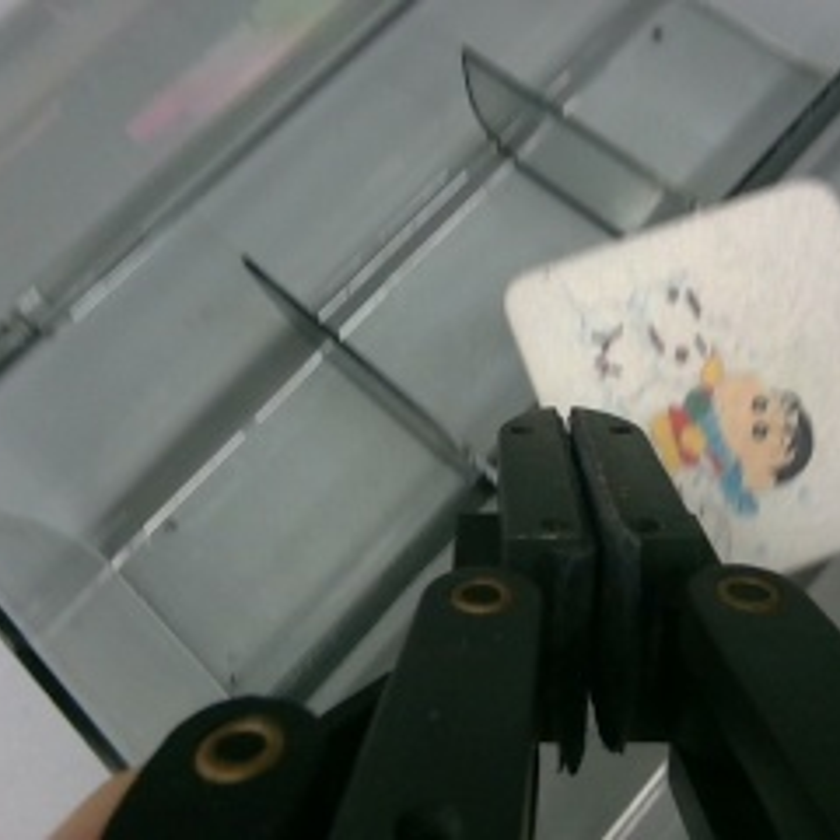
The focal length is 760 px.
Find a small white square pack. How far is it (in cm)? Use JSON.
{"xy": [719, 327], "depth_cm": 12.0}
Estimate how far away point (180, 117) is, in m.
0.18
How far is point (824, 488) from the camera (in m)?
0.11
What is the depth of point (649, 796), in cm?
13.0
